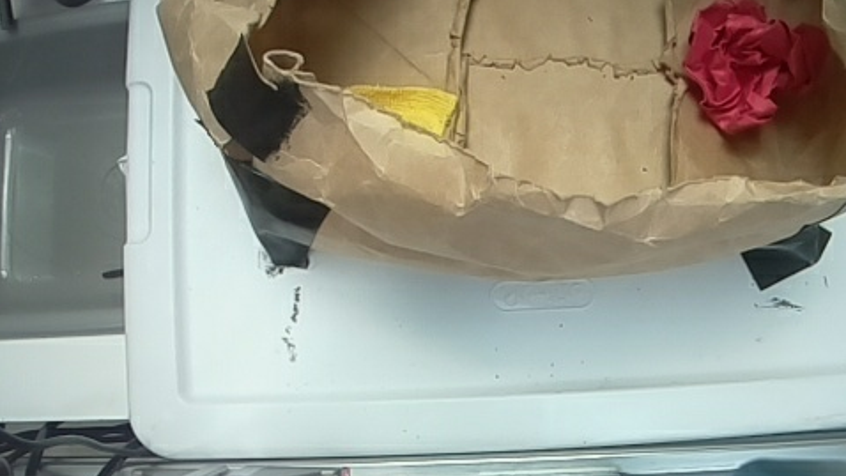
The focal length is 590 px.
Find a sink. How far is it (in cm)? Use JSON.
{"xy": [30, 197], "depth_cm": 33.7}
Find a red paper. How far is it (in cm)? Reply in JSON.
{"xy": [751, 64], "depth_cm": 25.5}
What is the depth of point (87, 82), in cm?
32.8
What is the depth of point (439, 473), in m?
0.273
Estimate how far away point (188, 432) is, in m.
0.277
